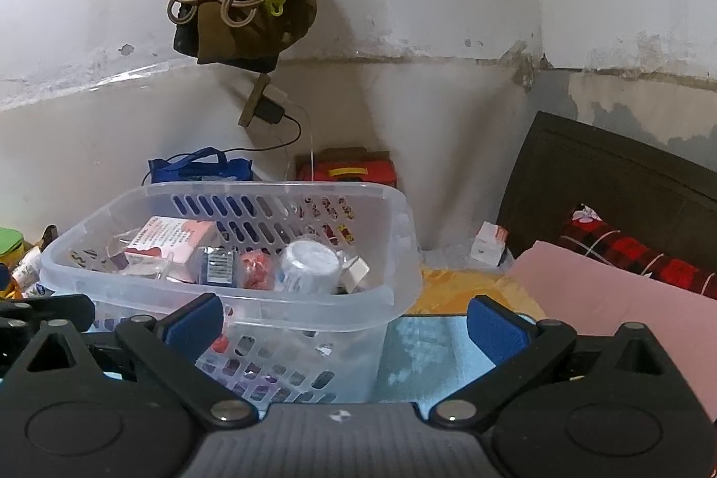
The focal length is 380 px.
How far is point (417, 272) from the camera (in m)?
0.222
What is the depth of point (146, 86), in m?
0.807
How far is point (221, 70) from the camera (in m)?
0.847
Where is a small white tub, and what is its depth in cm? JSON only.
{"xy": [307, 267], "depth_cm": 24.6}
